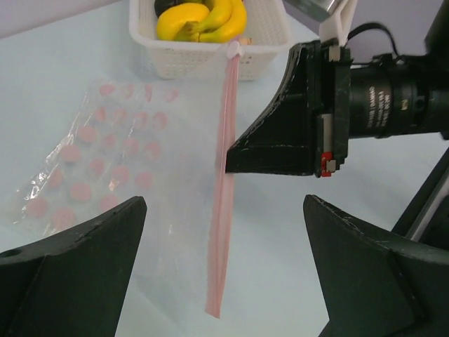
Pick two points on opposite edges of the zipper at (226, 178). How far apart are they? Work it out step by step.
Physical size ≈ 1.7 cm
Opposite edges: (215, 178), (234, 179)
Apparent size = √((234 − 215)² + (179 − 178)²) = 19 px
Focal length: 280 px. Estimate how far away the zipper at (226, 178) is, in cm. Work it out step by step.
Distance from the camera = focal length × physical size ÷ apparent size = 280 × 1.7 ÷ 19 = 25.1 cm
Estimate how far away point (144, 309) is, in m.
0.315
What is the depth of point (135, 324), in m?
0.307
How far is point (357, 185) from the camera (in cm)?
45.2
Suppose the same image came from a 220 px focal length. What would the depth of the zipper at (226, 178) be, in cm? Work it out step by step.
Distance from the camera = focal length × physical size ÷ apparent size = 220 × 1.7 ÷ 19 = 19.7 cm
